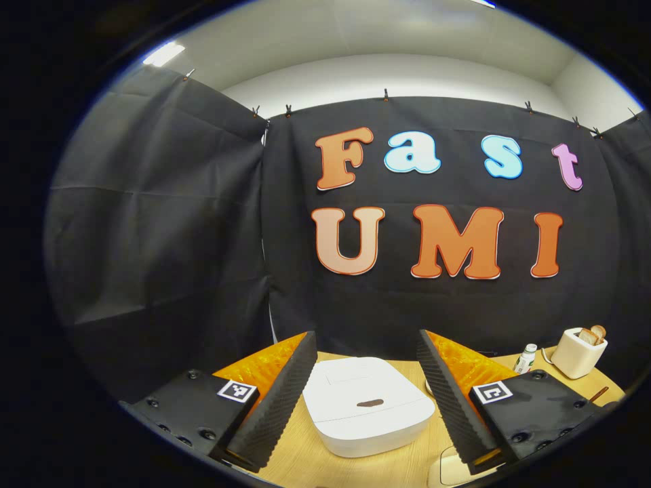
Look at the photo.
**Question:** Estimate the camera's range to the spot at (x=483, y=148). Tell me briefly.
**Answer:** I'd say 64.1 cm.

**Question:** What's the distance from my viewpoint to the spot at (x=270, y=248)? Tell me briefly.
**Answer:** Estimated at 106.8 cm.

**Question:** What's the camera's distance to the spot at (x=252, y=160)? Tell me briefly.
**Answer:** That's 102.9 cm.

**Question:** Work out which of the spot at (x=294, y=248) and the spot at (x=194, y=210) is closer to the camera. Tell me briefly.
**Answer:** The spot at (x=194, y=210), it seems.

**Question:** Say how far the spot at (x=194, y=210) is from the spot at (x=294, y=248). Tell me briefly.
**Answer:** It's about 51.2 cm.

**Question:** For this image, determine the depth of the spot at (x=424, y=263). Tell me briefly.
**Answer:** Approximately 75.5 cm.

